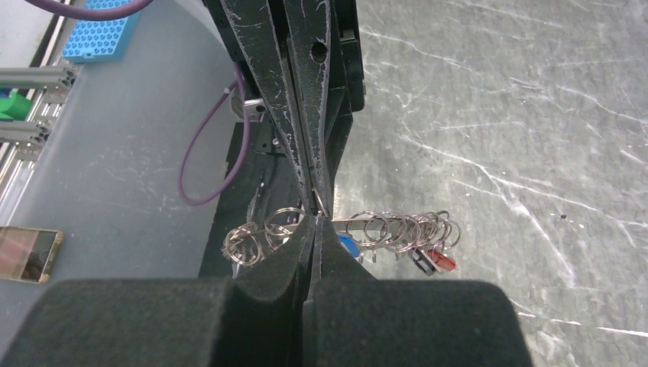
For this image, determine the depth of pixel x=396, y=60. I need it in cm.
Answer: 48.3 centimetres.
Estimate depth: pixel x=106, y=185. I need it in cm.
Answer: 52.6 centimetres.
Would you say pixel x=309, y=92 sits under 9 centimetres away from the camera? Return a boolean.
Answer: False
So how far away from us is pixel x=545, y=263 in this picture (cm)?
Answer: 35.3 centimetres.
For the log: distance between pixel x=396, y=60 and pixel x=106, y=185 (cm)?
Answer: 49.2 centimetres.
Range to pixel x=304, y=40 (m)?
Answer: 0.152 metres.
